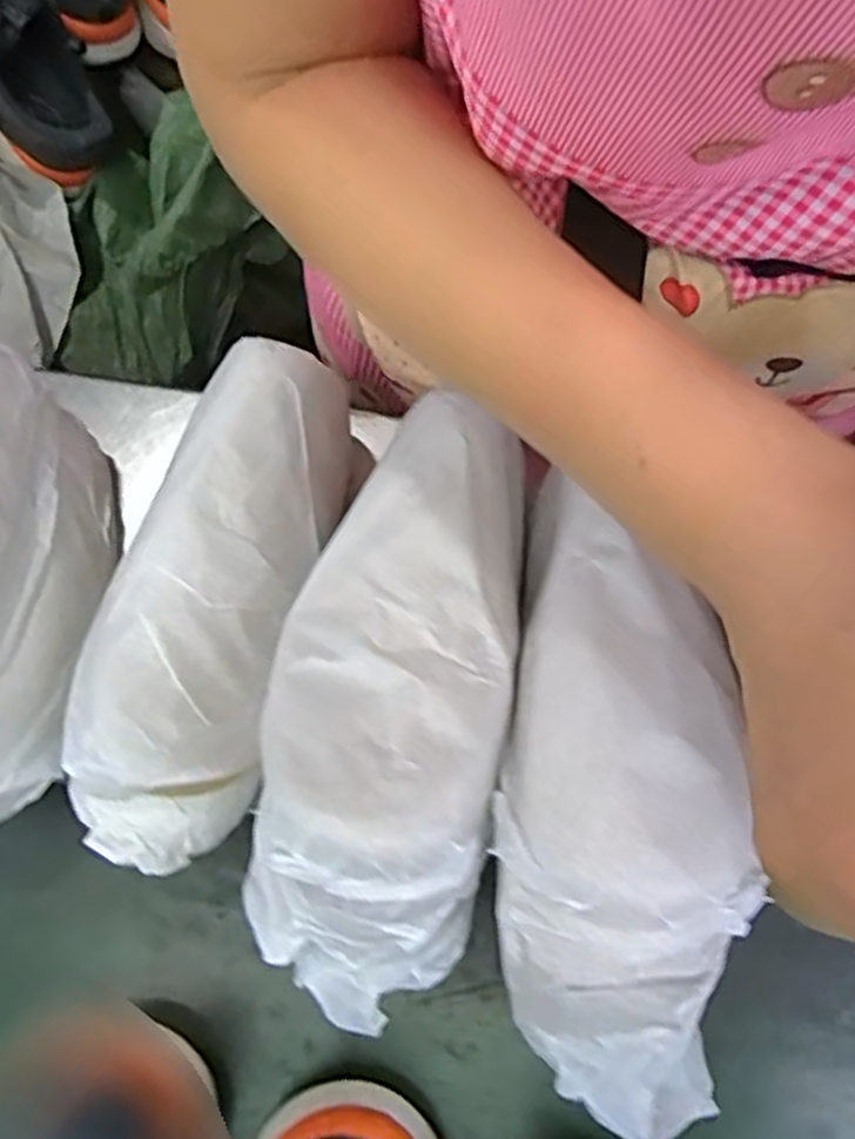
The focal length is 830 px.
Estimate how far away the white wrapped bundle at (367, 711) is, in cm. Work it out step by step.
Endpoints: (452, 392), (333, 1025)
Physical size ≈ 27.0 cm
Apparent size = sqrt((452 - 333)^2 + (1025 - 392)^2) = 644 px
Depth = focal length * physical size / apparent size = 830 * 27.0 / 644 = 34.8 cm
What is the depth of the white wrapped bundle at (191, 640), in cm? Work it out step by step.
Endpoints: (287, 346), (124, 867)
Physical size ≈ 26.0 cm
Apparent size = sqrt((287 - 124)^2 + (867 - 346)^2) = 546 px
Depth = focal length * physical size / apparent size = 830 * 26.0 / 546 = 39.5 cm
